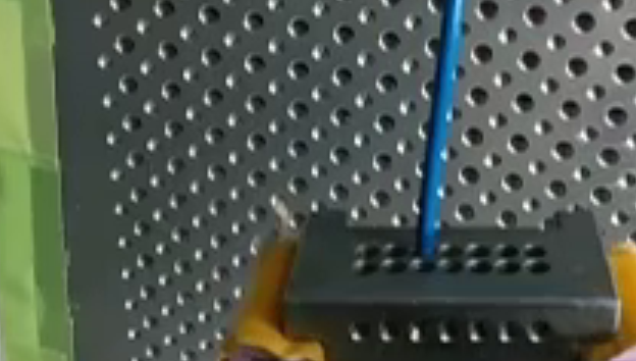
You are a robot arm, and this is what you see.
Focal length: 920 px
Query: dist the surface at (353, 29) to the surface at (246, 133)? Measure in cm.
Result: ~7.7 cm
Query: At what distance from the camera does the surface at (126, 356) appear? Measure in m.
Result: About 0.531 m from the camera.
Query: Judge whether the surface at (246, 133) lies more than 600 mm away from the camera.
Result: no
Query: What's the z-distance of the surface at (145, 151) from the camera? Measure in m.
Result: The depth is 0.455 m.
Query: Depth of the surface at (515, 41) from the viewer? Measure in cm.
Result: It's roughly 37.4 cm from the lens.
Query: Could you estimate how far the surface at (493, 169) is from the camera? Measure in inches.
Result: Its depth is about 16.0 in.
